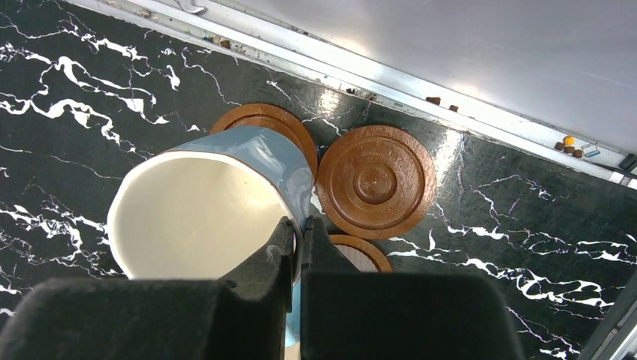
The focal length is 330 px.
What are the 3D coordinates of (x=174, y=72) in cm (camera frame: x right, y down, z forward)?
(-13.6, -10.5, 30.5)

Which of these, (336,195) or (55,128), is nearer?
(336,195)

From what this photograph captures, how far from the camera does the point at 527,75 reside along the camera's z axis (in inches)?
12.33

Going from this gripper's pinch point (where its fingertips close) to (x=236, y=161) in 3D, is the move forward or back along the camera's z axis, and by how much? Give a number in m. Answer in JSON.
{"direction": "back", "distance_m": 0.028}

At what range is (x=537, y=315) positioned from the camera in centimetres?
32.6

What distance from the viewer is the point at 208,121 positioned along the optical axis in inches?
12.34

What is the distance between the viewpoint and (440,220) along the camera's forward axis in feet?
1.027

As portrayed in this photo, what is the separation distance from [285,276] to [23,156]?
412mm

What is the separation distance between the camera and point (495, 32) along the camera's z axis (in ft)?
0.998

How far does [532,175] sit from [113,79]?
40.6 cm

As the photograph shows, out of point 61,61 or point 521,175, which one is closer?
point 521,175

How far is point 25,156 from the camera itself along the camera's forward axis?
345 mm

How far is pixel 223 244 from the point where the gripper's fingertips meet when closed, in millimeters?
61

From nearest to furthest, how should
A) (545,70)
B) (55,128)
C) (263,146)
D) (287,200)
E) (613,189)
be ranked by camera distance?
(287,200)
(263,146)
(613,189)
(545,70)
(55,128)

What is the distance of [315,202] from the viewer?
32.1cm

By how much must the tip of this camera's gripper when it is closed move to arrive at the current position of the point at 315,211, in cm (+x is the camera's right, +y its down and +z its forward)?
(0.5, 1.0, 17.5)

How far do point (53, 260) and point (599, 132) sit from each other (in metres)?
0.606

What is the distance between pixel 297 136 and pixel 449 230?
0.171m

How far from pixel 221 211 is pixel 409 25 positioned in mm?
253

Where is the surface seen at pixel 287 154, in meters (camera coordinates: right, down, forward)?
(-0.017, -0.015, 0.172)

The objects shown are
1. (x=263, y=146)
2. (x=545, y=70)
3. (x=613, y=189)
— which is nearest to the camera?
(x=263, y=146)

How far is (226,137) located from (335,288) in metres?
0.134

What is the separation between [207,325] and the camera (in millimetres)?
32

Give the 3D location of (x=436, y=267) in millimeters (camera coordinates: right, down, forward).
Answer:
(117, 84, 325)

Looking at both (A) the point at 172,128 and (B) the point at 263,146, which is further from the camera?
(A) the point at 172,128

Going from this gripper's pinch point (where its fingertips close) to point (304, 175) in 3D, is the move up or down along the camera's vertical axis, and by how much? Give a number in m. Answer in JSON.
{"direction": "up", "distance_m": 0.022}

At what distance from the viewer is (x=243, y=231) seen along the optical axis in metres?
0.194
